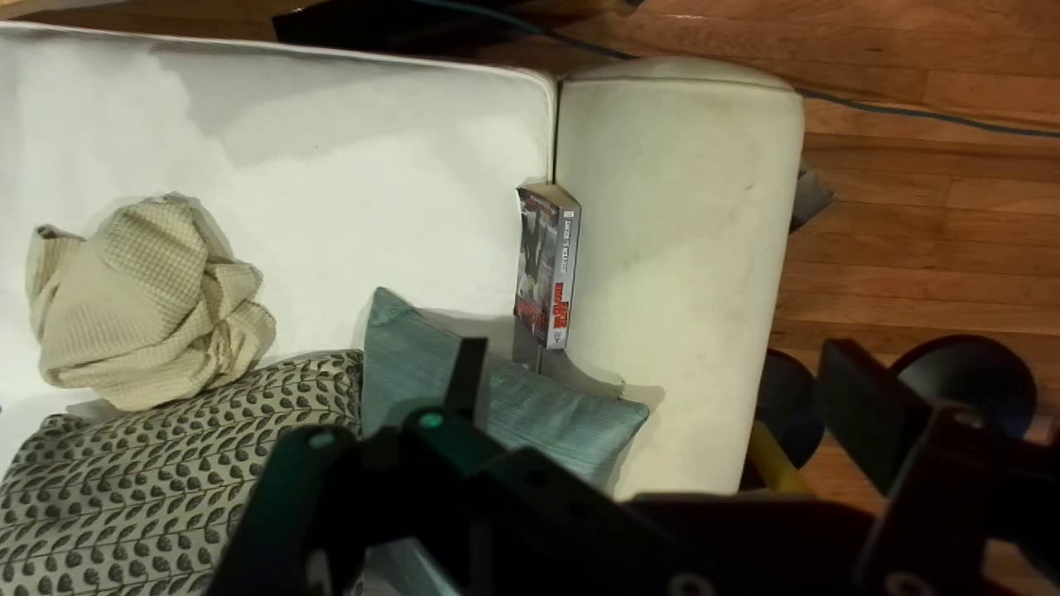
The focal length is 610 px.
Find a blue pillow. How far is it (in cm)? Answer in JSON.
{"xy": [538, 405], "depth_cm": 62.5}
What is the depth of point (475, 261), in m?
0.769
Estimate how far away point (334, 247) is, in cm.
75.7
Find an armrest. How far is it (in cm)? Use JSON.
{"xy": [679, 247], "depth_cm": 58.5}
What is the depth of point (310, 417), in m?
0.719
